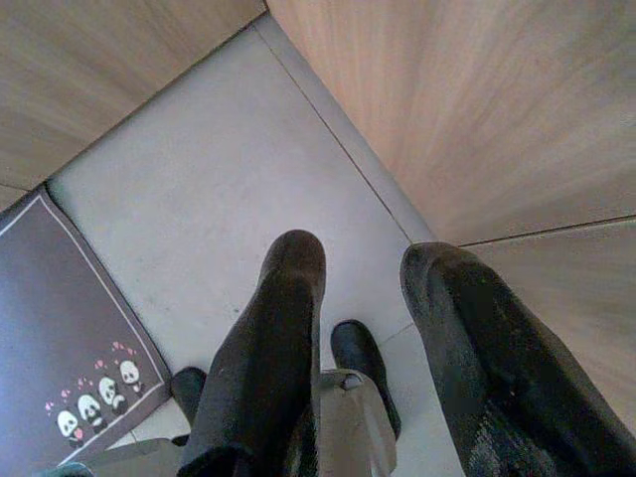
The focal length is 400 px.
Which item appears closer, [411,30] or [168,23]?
[411,30]

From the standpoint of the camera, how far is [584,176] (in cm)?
16.9

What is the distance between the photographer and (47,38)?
48.4 cm

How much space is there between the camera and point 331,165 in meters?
0.672

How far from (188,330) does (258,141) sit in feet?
1.131

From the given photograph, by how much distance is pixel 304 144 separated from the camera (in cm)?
68.0

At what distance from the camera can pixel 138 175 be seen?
71.7 centimetres

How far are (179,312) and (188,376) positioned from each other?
4.18 inches

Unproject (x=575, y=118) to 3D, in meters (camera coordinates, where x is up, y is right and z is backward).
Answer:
(0.041, 0.096, -0.150)

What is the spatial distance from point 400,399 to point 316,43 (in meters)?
0.533

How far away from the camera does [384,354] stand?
0.641 m

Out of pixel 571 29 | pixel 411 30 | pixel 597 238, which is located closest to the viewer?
pixel 571 29

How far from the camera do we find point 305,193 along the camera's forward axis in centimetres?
67.4

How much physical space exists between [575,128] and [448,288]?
12.0cm

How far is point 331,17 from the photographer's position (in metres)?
0.361

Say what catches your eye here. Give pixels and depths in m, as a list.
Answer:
- wooden cabinet [477, 110]: 0.217 m

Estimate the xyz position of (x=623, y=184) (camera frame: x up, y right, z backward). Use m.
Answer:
(0.017, 0.116, -0.152)

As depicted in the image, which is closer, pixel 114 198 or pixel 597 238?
pixel 597 238
